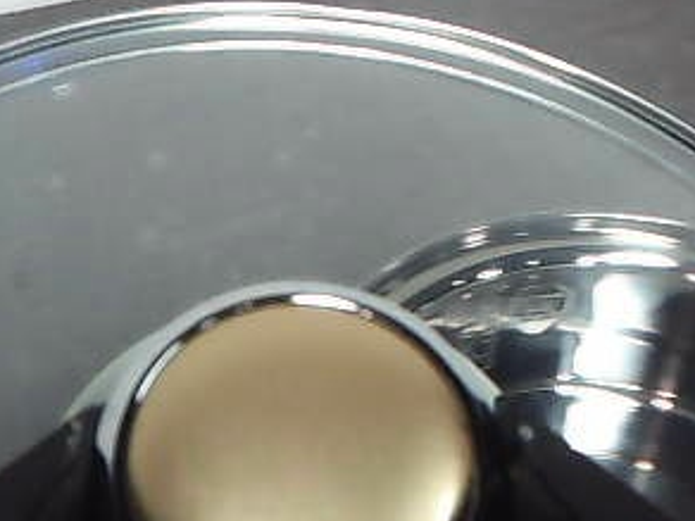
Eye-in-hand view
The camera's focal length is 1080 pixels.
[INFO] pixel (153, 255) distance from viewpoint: 19.5 centimeters
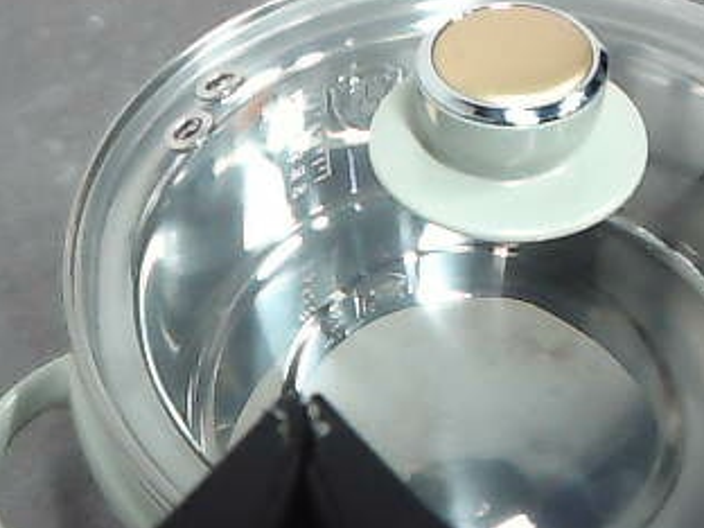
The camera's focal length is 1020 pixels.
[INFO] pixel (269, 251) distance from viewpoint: 34.9 centimeters
